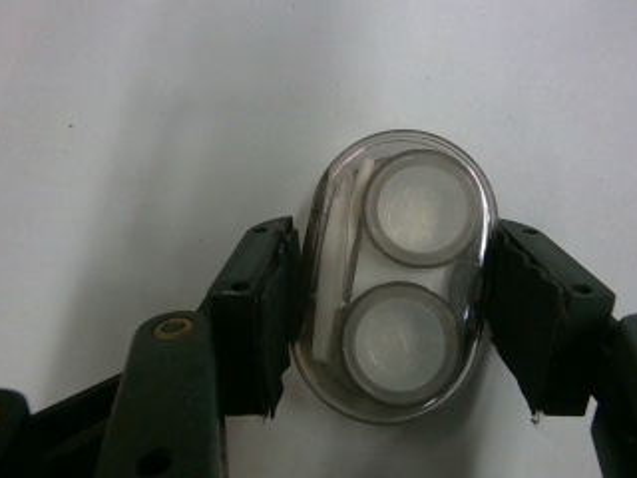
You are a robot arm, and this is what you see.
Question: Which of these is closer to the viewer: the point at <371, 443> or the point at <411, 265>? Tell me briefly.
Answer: The point at <411, 265> is nearer the lens.

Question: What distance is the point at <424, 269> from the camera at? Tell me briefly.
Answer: Approximately 85 millimetres.

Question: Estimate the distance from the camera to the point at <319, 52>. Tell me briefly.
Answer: Depth: 119 millimetres.

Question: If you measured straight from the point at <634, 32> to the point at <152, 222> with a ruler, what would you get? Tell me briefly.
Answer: approx 139 millimetres

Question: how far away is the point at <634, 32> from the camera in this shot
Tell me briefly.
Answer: Approximately 108 millimetres.

